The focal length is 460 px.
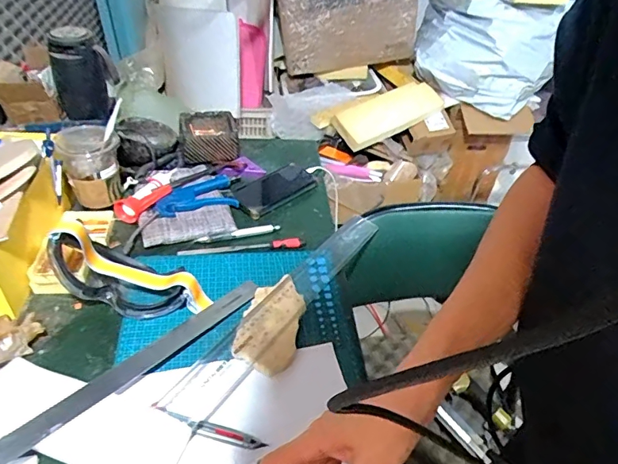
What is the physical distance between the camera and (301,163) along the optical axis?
945 mm

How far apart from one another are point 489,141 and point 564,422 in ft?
5.578

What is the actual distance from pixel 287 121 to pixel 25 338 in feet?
4.032

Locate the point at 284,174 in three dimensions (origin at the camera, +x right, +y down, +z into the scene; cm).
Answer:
(-4.8, -11.3, 90.5)

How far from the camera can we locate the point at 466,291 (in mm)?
357

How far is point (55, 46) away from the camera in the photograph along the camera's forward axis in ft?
2.365

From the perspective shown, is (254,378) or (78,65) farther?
(78,65)

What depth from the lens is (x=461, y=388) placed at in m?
0.345

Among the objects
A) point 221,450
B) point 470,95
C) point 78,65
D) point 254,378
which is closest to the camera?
point 221,450

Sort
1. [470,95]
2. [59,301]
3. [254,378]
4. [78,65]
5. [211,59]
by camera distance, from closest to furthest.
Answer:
[254,378]
[59,301]
[78,65]
[211,59]
[470,95]

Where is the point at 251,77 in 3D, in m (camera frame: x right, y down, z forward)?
(-0.236, -0.637, 1.906)

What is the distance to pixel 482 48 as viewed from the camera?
153.9 centimetres

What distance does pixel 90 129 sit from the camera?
742mm

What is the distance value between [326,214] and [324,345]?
0.932ft

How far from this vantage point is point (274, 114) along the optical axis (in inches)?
64.31

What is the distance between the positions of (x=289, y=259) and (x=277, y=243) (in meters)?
0.039

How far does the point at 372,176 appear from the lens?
5.211 feet

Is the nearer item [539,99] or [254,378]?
[254,378]

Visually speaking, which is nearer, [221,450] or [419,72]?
[221,450]

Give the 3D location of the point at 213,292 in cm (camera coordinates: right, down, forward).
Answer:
(-13.8, 8.7, 66.3)

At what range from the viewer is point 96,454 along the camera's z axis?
46.0 centimetres

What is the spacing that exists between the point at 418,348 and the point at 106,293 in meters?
0.438

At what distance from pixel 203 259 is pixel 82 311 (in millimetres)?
181
